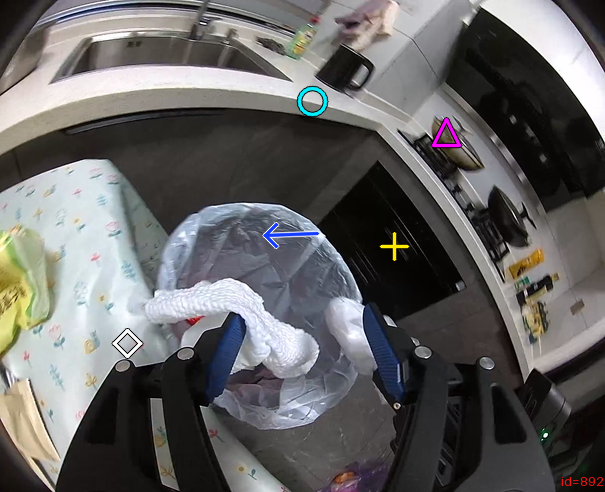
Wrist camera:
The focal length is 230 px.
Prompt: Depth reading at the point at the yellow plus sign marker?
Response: 88.8 cm

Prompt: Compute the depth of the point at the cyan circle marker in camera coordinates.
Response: 47.3 cm

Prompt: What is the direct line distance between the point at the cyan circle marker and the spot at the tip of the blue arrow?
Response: 36.5 cm

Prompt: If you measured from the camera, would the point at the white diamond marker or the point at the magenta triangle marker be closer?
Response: The point at the white diamond marker

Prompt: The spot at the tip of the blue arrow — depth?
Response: 32.6 cm

